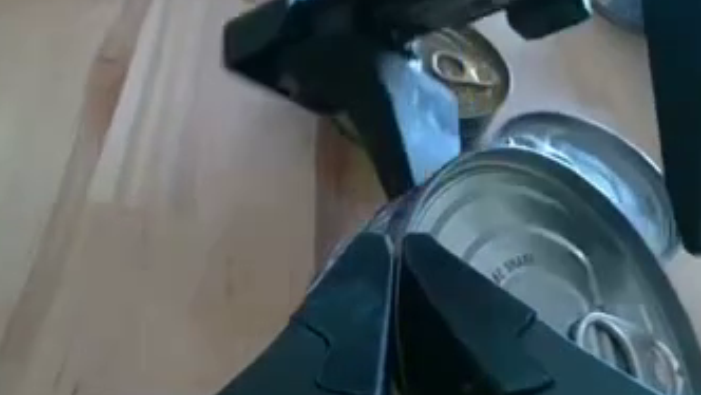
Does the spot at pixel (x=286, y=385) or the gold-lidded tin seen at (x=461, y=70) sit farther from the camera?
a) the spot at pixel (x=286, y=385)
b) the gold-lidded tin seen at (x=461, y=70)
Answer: b)
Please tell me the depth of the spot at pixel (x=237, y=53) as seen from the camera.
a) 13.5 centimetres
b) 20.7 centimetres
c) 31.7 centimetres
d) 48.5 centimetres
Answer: b)
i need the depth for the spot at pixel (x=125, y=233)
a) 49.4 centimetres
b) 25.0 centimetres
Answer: b)
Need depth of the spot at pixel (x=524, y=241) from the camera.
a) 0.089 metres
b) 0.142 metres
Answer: b)
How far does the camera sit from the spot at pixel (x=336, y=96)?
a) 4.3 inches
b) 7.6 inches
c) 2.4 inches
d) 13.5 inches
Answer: b)
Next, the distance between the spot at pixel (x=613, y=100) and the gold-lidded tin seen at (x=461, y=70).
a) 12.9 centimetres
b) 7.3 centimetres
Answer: a)
